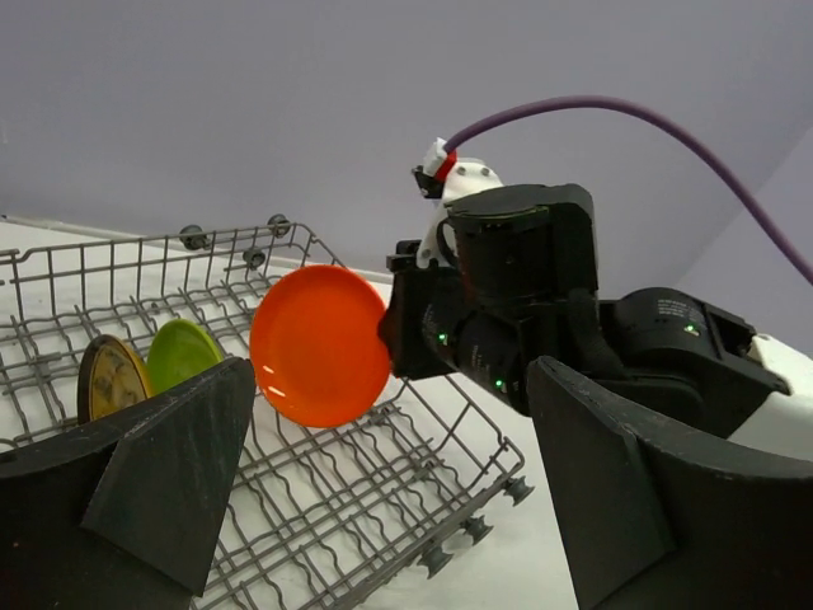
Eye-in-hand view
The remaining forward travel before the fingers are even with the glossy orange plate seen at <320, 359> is 7.1 inches.
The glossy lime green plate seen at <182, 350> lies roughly 14.1 inches from the fingertips.
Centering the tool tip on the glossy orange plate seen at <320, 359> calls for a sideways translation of 3.1 inches to the left.
